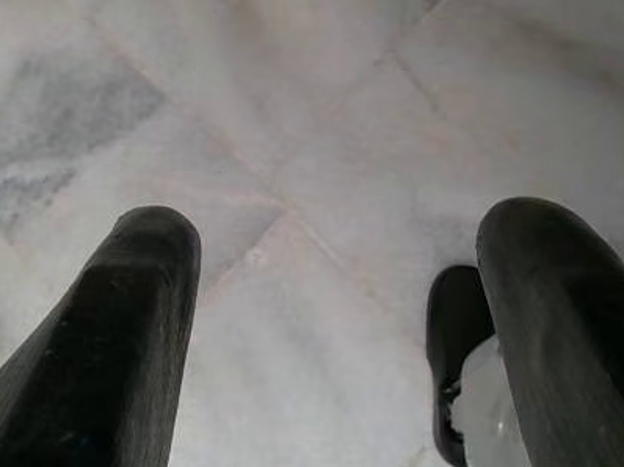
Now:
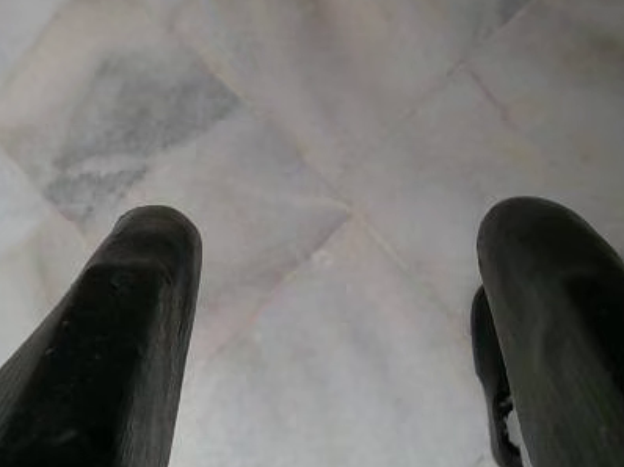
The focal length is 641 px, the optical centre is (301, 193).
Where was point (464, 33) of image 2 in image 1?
[391, 21]
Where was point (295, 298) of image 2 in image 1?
[231, 298]
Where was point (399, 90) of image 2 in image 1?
[327, 81]
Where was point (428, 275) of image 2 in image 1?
[364, 268]
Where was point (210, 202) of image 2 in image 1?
[140, 204]
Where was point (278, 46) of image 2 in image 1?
[202, 40]
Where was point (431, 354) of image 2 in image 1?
[370, 348]
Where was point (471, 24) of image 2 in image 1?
[397, 11]
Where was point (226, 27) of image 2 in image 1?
[148, 22]
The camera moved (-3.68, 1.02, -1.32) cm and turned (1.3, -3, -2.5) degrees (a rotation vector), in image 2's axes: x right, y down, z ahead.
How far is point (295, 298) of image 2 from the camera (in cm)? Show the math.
In image 1: (231, 298)
Lens distortion: small
Corrected for the turn = (231, 298) rotated by (-1.3, 3, 2.5) degrees = (260, 310)
Disparity in x = 260 − 295 = -35 px
Pixels from centre = 260 − 301 = -41 px
Depth = (focal length × move right − pixels from centre × move ahead) / disparity = (641 × (-3.68) − (-41) × (-1.32)) / (-35) = (-2358.88 − 54.12) / (-35) = -2413 / (-35) = 68.9 cm
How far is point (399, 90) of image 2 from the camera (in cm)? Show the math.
In image 1: (327, 81)
Lens distortion: small
Corrected for the turn = (327, 81) rotated by (-1.3, 3, 2.5) degrees = (365, 98)
Disparity in x = 365 − 399 = -34 px
Pixels from centre = 365 − 301 = 64 px
Depth = (focal length × move right − pixels from centre × move ahead) / disparity = (641 × (-3.68) − 64 × (-1.32)) / (-34) = (-2358.88 − (-84.48)) / (-34) = -2274.4 / (-34) = 66.9 cm
